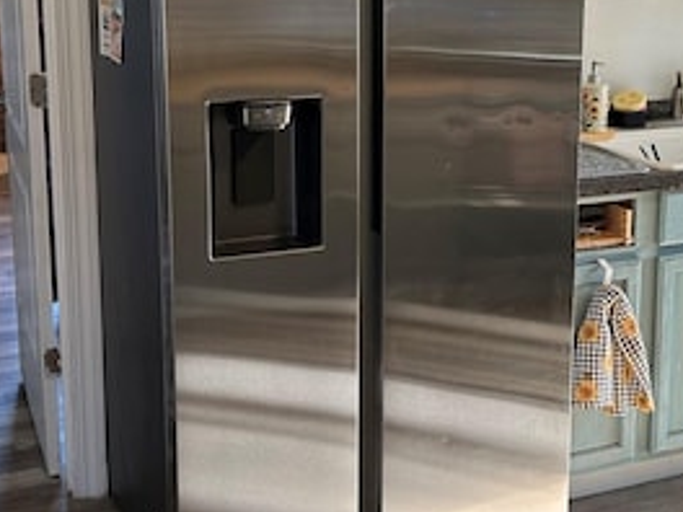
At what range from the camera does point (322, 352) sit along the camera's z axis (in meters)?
2.60

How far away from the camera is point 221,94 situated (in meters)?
2.38

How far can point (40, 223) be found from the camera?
3.30 metres

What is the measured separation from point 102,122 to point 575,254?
1.19 m

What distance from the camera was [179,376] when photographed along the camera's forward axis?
2.52 metres

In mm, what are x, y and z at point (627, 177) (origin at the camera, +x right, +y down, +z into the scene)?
(721, -198, 3039)

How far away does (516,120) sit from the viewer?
2.62 m

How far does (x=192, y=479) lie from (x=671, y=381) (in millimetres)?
1347

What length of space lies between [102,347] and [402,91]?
123 centimetres

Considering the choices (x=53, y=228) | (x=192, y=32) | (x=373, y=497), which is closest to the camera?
(x=192, y=32)

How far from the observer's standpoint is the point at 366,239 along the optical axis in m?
2.59

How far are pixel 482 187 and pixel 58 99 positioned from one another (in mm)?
1138

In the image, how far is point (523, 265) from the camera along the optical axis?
2723 millimetres

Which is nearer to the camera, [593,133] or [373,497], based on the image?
[373,497]

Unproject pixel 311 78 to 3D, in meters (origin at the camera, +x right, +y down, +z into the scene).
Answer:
(-0.06, -0.35, 2.43)

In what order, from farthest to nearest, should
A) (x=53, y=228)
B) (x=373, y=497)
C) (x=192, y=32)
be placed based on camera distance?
(x=53, y=228) > (x=373, y=497) > (x=192, y=32)

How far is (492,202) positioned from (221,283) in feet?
2.02

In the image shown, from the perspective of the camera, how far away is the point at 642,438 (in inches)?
129

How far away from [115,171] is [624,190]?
4.09ft

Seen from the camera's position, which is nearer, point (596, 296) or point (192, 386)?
point (192, 386)

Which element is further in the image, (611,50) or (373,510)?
(611,50)

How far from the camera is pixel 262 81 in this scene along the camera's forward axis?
240cm

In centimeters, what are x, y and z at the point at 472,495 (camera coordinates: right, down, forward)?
(30, 54, 284)
